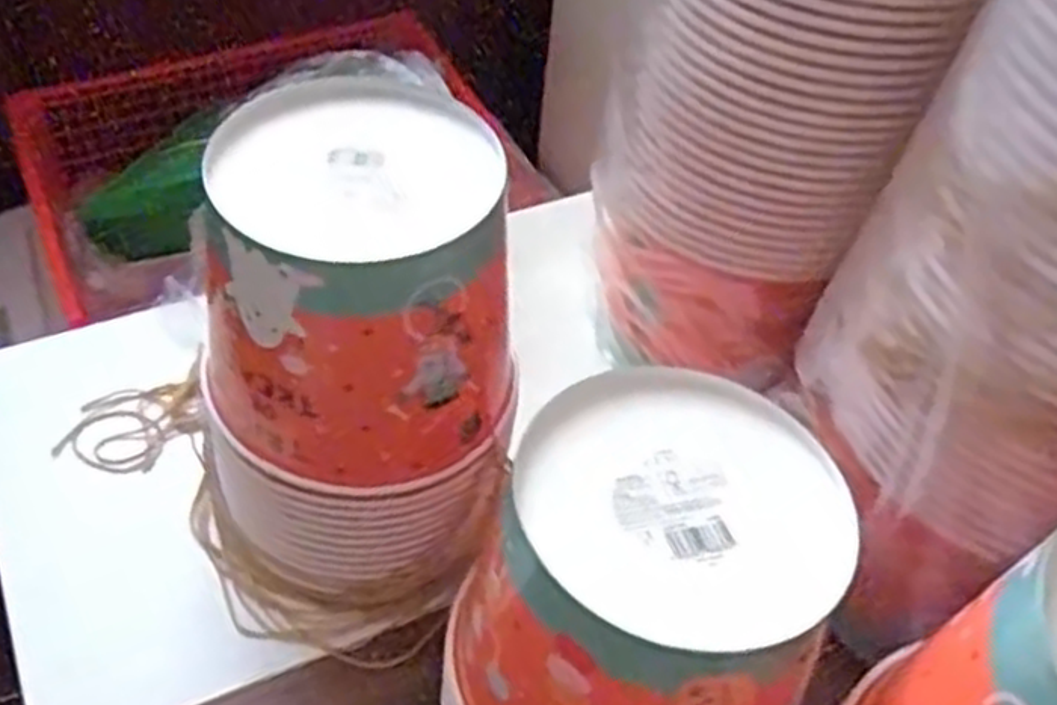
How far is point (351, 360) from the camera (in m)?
0.44
